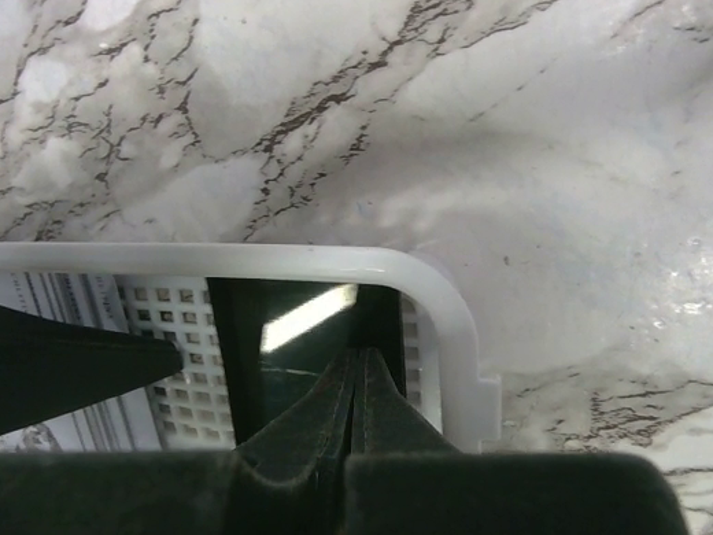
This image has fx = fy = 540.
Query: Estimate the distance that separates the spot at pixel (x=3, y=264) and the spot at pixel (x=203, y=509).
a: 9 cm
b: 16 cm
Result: b: 16 cm
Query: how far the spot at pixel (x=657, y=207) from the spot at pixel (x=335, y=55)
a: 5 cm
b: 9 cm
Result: b: 9 cm
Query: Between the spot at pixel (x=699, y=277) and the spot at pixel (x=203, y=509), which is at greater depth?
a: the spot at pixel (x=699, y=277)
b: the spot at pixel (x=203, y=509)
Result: a: the spot at pixel (x=699, y=277)
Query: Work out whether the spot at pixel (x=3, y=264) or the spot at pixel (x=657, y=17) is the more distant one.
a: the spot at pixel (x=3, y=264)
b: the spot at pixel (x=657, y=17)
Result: a: the spot at pixel (x=3, y=264)
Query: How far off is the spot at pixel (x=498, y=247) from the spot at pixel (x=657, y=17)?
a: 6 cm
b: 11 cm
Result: a: 6 cm
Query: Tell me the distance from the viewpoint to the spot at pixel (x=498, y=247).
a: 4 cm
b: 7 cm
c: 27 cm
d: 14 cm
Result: d: 14 cm
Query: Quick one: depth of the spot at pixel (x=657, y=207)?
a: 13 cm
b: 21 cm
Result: a: 13 cm
